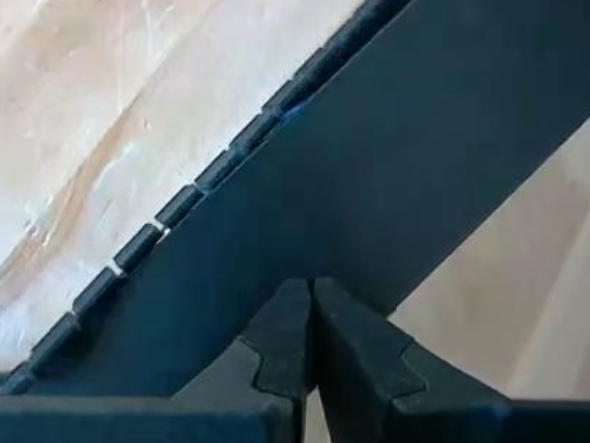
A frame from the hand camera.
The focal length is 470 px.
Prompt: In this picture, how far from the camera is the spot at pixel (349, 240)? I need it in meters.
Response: 0.120 m.

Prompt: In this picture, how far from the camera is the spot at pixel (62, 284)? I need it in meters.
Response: 0.137 m.

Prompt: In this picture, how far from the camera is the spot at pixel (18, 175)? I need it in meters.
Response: 0.136 m.

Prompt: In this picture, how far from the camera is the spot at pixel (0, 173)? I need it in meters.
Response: 0.135 m.

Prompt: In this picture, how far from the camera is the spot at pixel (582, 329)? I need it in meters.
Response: 0.179 m.

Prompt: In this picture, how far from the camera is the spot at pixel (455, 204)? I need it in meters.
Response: 0.123 m.

